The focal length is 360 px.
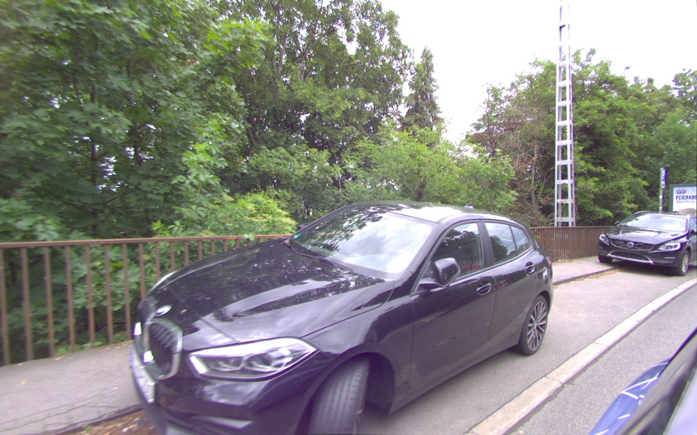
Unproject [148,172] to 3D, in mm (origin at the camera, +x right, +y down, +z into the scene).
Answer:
(-2861, -573, 5282)

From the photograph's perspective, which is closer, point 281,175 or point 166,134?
point 166,134

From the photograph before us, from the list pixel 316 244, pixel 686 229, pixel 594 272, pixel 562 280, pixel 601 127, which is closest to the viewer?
pixel 316 244

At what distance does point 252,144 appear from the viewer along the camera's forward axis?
14479 mm

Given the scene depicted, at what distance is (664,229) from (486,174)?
15.2 ft

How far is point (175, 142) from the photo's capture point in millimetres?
5016

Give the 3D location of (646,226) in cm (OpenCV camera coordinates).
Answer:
(808, 33, 963)

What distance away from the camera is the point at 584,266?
9.02m

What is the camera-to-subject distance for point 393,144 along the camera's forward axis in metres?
9.72

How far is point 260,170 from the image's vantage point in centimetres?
1269

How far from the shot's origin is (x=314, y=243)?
12.0ft

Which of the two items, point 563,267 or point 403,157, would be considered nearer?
point 563,267

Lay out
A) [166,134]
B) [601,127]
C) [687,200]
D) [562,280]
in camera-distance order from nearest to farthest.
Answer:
[166,134]
[562,280]
[687,200]
[601,127]

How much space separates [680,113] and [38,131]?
96.7 ft

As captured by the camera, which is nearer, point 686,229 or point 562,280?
point 562,280

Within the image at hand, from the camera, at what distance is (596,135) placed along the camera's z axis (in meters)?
16.9

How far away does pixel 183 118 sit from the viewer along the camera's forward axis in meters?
6.47

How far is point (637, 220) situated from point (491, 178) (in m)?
4.43

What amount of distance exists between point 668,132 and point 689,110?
3770 mm

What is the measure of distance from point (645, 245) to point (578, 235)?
79.1 inches

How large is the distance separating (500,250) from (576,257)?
8717 millimetres

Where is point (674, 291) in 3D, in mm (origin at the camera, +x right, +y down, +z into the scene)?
(6075, 1395, 6625)

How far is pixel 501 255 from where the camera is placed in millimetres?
3827
